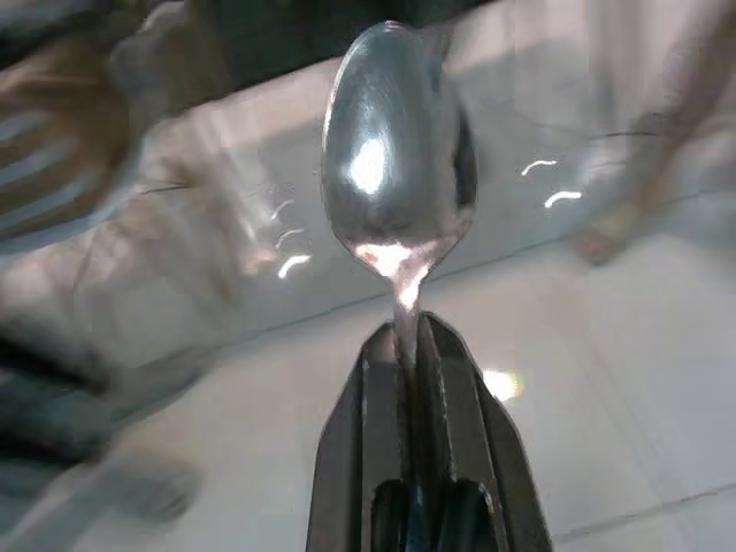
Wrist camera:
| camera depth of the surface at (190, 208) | 94.9 centimetres. |
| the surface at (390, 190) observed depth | 11.4 centimetres. |
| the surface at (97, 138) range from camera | 83.5 centimetres. |
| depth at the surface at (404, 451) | 6.9 centimetres. |
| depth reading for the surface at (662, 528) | 64.9 centimetres. |
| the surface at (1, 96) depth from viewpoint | 73.7 centimetres. |
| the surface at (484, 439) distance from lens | 7.1 centimetres. |
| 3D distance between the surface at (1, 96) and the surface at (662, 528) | 117.9 centimetres. |
